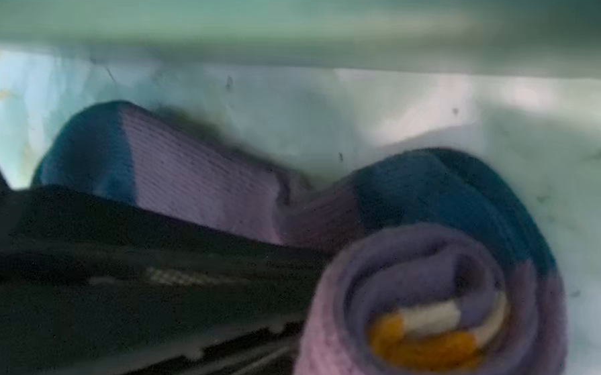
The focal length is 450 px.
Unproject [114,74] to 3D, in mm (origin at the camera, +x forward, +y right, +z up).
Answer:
(201, -69, 41)

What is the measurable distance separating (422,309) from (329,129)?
0.063 metres

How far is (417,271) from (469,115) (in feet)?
0.132

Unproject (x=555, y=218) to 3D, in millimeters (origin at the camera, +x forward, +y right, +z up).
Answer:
(89, 56, -6)

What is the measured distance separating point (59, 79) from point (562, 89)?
0.214 m

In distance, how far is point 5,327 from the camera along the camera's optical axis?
0.258 feet

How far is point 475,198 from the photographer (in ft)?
0.299

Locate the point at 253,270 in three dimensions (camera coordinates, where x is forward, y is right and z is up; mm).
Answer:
(98, -8, -16)

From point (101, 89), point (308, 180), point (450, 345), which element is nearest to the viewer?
point (450, 345)

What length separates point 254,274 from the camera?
9.8cm

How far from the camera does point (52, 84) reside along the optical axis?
0.235 m

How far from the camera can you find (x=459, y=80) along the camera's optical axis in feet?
0.338

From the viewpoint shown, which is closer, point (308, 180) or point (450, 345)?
point (450, 345)

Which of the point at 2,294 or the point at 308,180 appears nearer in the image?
the point at 2,294

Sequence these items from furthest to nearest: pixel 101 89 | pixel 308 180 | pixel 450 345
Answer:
pixel 101 89
pixel 308 180
pixel 450 345

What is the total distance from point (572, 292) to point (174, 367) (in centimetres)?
8.0

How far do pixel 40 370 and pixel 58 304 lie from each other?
1.2cm

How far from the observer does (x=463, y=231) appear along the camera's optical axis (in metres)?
0.092

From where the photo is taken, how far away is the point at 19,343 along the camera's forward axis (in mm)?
77

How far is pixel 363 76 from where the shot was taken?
121 mm

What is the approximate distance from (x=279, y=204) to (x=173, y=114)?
6.8 cm

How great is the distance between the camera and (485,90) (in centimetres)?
9.8
